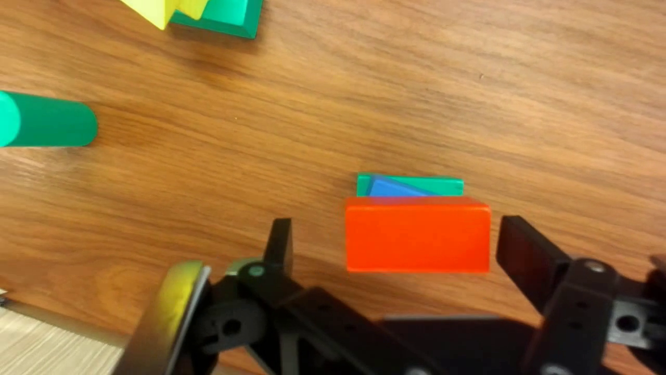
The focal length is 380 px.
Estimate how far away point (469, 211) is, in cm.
15.3
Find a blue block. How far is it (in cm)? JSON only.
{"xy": [389, 188], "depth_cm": 20.8}
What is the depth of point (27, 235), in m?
0.27
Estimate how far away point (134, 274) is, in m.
0.27
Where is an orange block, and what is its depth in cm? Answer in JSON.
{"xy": [417, 237], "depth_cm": 15.6}
